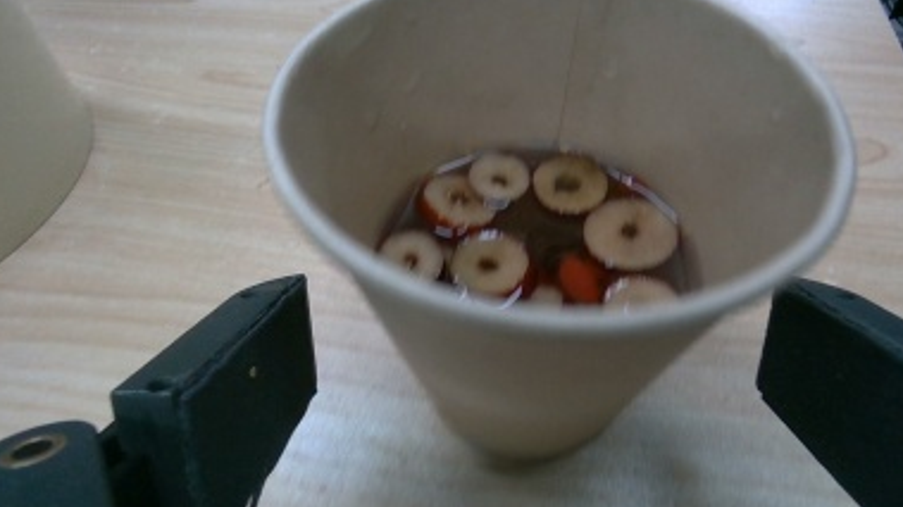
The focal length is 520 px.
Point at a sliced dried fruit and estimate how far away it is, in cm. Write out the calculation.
Pixel: (632, 234)
Opposite edges: (584, 234), (677, 234)
Size in pixels = 677 - 584 = 93 px
True size ≈ 1.8 cm
Distance from the camera = focal length · true size / size in pixels = 520 · 1.8 / 93 = 10.1 cm
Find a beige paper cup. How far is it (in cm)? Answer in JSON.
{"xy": [613, 67], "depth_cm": 10.3}
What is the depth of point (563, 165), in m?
0.114
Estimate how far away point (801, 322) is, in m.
0.079
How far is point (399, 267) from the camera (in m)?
0.100
